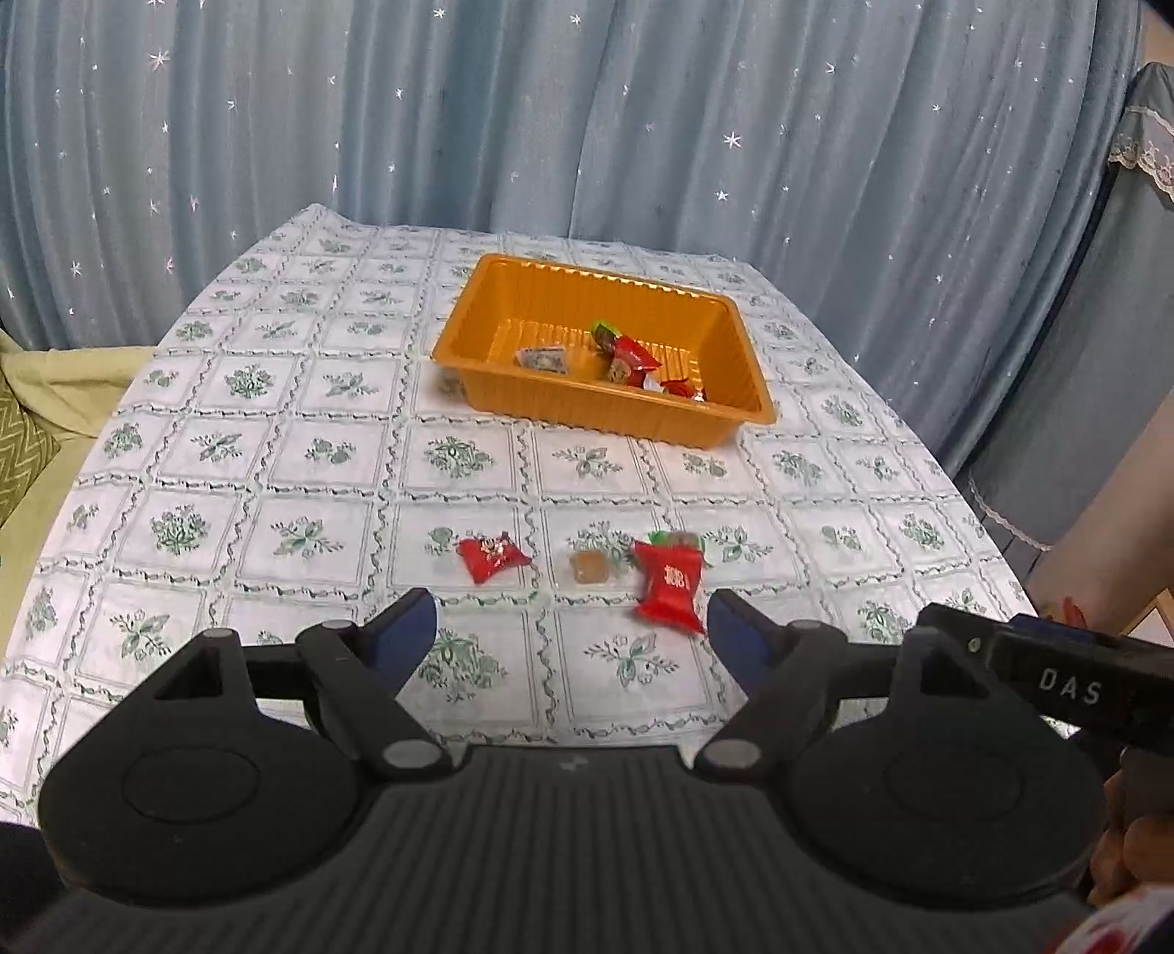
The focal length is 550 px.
In this photo, the way the small red candy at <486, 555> must go, left or right, to reach the tall red snack packet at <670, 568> is right.
Pushing the orange tray at <515, 303> to the small red candy moves it, in depth from the camera, closer
Vertical direction of the tall red snack packet from the orange tray at <515, 303> in the frame: down
In this shot, the vertical image direction of the orange tray at <515, 303> with respect to the small red candy is up.
